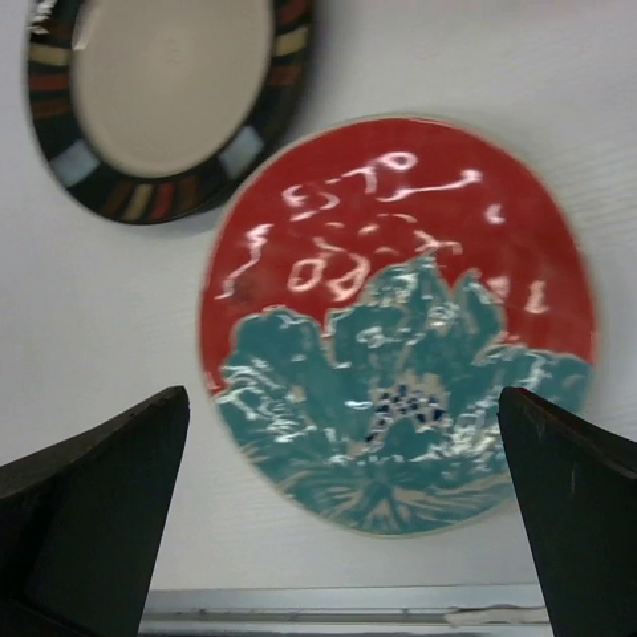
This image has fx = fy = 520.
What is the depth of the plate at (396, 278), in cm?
27.1
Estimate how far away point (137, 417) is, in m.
0.120
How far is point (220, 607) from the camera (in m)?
0.334
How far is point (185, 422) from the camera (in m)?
0.150
